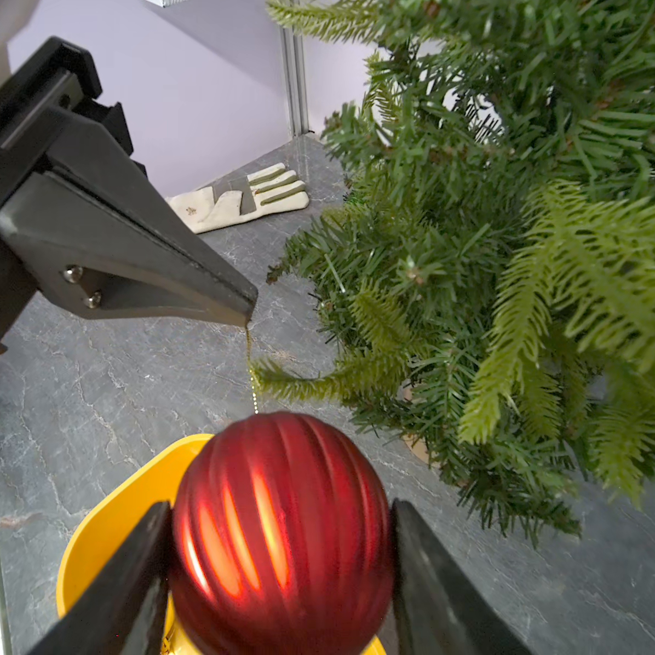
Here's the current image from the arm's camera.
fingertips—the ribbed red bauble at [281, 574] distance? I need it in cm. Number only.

2.9

